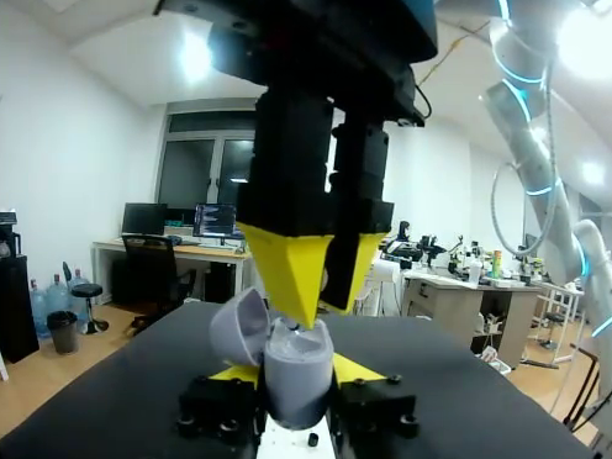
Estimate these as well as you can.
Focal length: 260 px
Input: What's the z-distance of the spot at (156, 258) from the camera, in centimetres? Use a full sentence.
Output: The camera is separated from the spot at (156, 258) by 164.0 cm.
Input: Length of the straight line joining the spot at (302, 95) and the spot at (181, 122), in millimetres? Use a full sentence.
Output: Going straight from the spot at (302, 95) to the spot at (181, 122) covers 3693 mm.
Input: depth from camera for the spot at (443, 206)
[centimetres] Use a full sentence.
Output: In camera coordinates, the spot at (443, 206) has a depth of 273.2 cm.
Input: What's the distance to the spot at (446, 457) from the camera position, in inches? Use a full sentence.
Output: The depth of the spot at (446, 457) is 6.3 in.
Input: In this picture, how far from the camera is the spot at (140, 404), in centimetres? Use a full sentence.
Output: The estimated depth of the spot at (140, 404) from the camera is 20.6 cm.
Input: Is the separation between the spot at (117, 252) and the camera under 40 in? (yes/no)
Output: No
